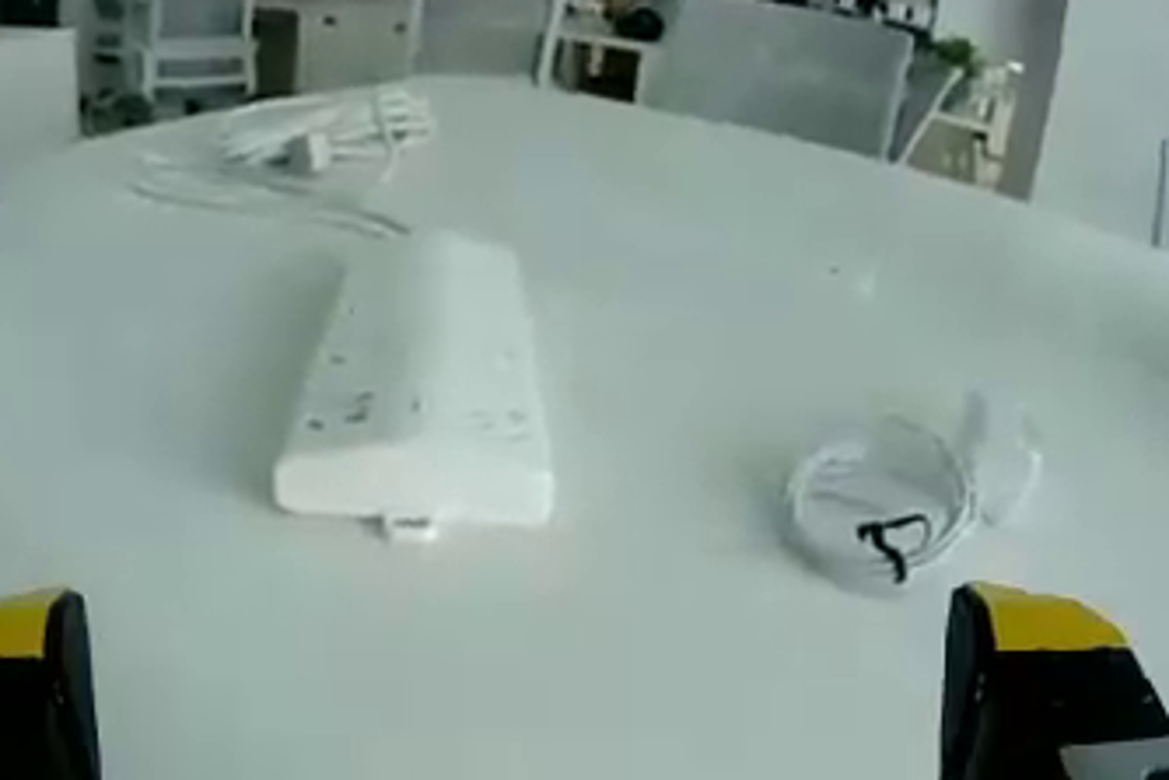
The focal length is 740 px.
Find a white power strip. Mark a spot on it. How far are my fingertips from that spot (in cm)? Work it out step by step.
Where the fingertips would meet: pixel (574, 589), depth ≈ 12.8 cm
White power strip: pixel (421, 383), depth ≈ 26.1 cm
Forward = object depth − fingertip depth = 26.1 − 12.8 = 13.3 cm
Right of the fingertips ≈ -4.4 cm
Down from the fingertips ≈ -2.1 cm
Distance = √(forward² + right² + down²) = √(13.3² + (-4.4)² + (-2.1)²) = 14.2 cm
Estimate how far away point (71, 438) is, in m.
0.252
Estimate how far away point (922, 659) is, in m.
0.189
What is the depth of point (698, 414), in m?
0.321
